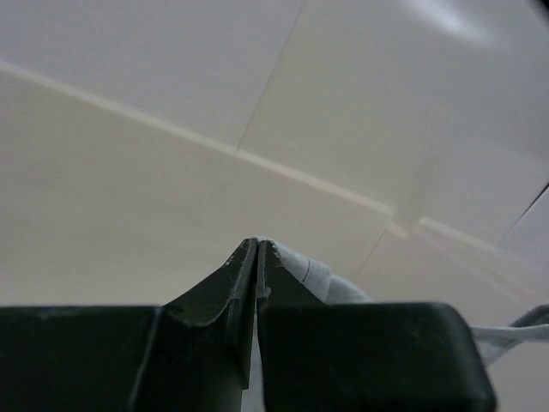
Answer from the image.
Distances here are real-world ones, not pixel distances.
Input: Length of the straight line joining the spot at pixel (433, 215) and the spot at pixel (223, 97)? A rough figure will do.
Output: 76 centimeters
Input: depth of the spot at pixel (265, 281)
A rough figure will do.
Output: 9 centimeters
Input: I'm wondering how far the spot at pixel (532, 93) is from the spot at pixel (67, 18). A rough figure will do.
Output: 117 centimeters
